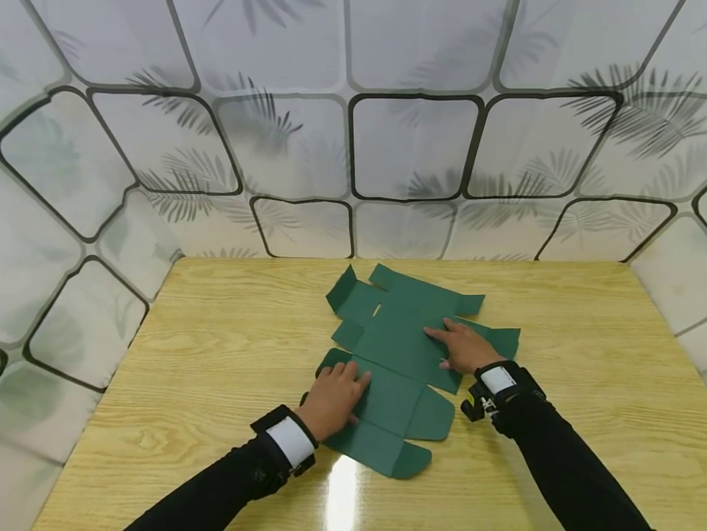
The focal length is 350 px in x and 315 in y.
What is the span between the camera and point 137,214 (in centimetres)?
65.7

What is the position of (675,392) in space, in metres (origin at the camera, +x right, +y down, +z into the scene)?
(0.526, 0.230, 0.568)

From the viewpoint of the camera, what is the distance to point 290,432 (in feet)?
1.395

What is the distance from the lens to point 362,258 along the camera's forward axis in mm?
775

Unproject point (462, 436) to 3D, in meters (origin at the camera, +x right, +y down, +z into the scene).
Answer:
(0.165, 0.288, 0.534)

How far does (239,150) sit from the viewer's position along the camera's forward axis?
0.571 metres

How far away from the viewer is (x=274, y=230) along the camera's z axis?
2.368ft

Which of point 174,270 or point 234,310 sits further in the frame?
point 174,270

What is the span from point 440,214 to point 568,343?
0.349m

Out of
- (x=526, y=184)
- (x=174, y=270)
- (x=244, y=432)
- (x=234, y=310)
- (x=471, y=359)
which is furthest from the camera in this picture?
(x=174, y=270)

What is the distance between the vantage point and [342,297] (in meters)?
0.701

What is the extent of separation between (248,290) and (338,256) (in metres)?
0.203

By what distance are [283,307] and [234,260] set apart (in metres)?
0.187

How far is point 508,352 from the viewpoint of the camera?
0.590 meters

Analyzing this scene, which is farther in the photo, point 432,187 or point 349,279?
point 349,279

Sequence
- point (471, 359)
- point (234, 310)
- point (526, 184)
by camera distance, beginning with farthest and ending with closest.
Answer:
point (234, 310) → point (526, 184) → point (471, 359)

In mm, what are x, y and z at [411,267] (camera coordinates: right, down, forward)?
(124, 5, 758)

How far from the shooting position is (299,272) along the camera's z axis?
0.769 metres

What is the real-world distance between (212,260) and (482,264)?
0.602 m

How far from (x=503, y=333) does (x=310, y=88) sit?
534mm

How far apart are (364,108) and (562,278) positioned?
556mm

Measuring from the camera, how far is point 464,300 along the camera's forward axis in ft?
2.254
